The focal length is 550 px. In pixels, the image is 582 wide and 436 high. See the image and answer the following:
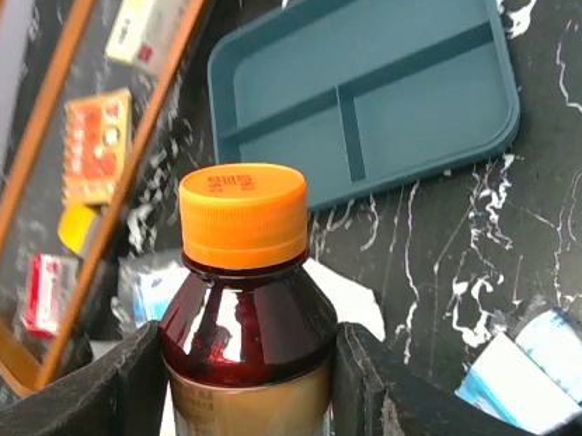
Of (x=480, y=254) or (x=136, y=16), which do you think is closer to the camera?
(x=480, y=254)

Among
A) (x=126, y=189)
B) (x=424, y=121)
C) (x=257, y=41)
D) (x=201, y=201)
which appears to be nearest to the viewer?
(x=201, y=201)

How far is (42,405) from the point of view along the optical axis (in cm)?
8.3

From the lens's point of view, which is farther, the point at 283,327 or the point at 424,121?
the point at 424,121

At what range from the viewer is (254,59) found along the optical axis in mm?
459

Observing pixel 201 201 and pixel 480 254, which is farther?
pixel 480 254

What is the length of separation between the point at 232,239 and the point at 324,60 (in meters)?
0.327

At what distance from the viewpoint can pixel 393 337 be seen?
0.350 m

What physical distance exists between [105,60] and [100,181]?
0.132 meters

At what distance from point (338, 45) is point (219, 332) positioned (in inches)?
13.16

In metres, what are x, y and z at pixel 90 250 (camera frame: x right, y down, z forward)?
(-0.181, 0.029, 0.493)

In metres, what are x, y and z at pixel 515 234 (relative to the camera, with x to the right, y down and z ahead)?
(0.130, 0.010, 0.322)

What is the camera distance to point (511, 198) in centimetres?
32.8

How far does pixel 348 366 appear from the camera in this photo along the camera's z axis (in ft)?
0.369

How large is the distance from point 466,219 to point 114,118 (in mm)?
343

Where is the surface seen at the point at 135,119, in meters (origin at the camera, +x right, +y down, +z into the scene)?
(-0.146, -0.091, 0.525)

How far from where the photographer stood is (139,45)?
463mm

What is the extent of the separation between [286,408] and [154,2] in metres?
0.415

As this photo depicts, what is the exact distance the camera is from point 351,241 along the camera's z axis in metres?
0.380

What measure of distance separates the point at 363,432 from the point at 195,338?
45 millimetres

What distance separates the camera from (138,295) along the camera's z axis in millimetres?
463

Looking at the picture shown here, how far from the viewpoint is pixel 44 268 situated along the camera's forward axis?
510mm

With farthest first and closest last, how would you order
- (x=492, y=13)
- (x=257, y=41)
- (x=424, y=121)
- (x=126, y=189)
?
(x=126, y=189) → (x=257, y=41) → (x=424, y=121) → (x=492, y=13)
